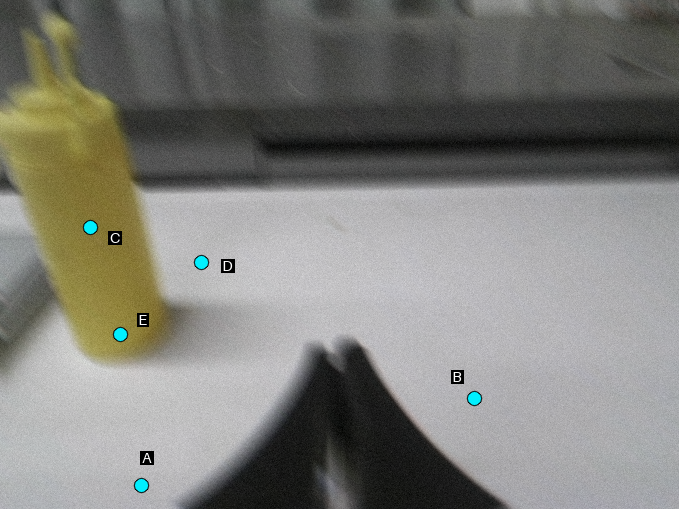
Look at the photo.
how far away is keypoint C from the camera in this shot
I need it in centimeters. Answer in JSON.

{"value_cm": 30.0}

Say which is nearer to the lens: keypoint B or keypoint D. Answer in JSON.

{"value": "keypoint B"}

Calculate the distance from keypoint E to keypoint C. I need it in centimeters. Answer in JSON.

{"value_cm": 8.1}

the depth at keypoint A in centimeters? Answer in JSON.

{"value_cm": 27.5}

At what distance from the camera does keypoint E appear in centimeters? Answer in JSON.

{"value_cm": 34.3}

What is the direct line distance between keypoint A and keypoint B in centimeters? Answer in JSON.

{"value_cm": 19.3}

